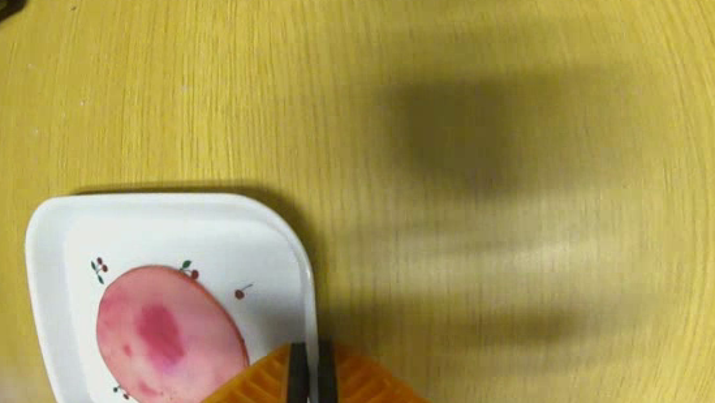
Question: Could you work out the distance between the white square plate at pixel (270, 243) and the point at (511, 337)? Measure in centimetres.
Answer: Around 9.7 cm

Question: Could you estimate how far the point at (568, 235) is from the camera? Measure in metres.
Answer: Around 0.133 m

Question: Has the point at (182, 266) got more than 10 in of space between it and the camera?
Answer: No

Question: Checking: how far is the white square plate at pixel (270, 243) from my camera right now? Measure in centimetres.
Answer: Around 15.3 cm

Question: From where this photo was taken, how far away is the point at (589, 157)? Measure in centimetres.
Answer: Around 12.9 cm

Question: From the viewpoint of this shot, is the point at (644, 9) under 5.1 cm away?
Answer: No

